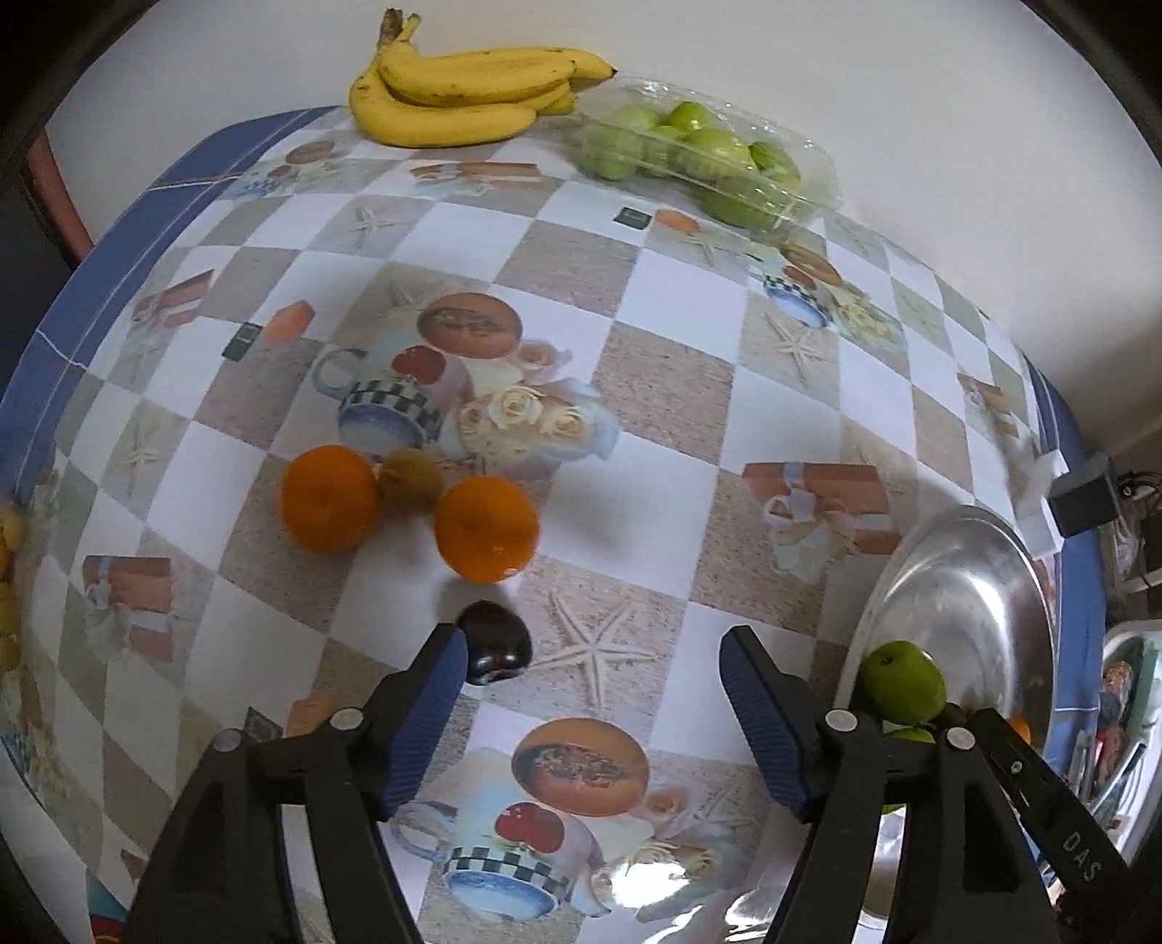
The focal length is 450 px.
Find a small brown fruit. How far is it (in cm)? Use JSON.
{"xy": [409, 480], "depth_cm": 15.0}
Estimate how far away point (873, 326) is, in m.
0.24
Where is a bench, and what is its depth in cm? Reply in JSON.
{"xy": [654, 407], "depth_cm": 19.6}
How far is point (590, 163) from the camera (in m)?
0.24
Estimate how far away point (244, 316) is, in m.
0.18
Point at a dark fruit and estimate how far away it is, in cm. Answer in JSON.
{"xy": [496, 643], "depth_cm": 13.9}
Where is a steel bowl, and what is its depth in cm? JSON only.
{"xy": [967, 582], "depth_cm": 19.5}
